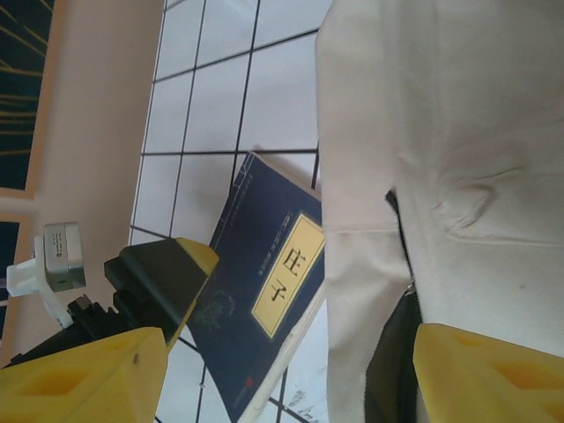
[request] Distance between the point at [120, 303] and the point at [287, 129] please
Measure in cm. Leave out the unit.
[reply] 18.3
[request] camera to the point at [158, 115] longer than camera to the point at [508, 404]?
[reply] Yes.
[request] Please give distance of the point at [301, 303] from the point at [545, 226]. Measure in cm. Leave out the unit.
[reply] 15.4
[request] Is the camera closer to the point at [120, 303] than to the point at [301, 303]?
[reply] Yes.
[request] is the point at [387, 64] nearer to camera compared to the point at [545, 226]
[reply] No.
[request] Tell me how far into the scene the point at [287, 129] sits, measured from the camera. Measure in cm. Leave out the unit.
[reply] 29.4
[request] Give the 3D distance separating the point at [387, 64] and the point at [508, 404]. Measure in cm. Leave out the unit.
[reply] 18.2
